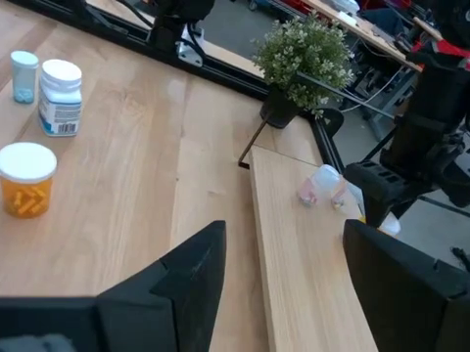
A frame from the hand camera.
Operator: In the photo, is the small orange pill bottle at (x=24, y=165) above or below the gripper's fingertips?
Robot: above
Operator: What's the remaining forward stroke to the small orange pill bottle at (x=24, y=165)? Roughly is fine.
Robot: 7 in
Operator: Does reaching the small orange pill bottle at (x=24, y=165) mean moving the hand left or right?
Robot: left
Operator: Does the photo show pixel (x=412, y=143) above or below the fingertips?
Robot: above
